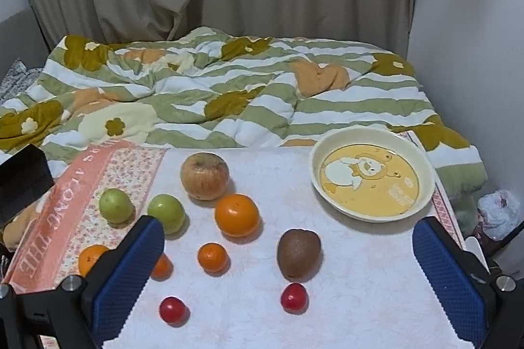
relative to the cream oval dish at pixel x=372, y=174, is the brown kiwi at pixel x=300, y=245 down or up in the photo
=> down
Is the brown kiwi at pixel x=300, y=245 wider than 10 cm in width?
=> nope
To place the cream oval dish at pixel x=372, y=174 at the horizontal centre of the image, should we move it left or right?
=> left
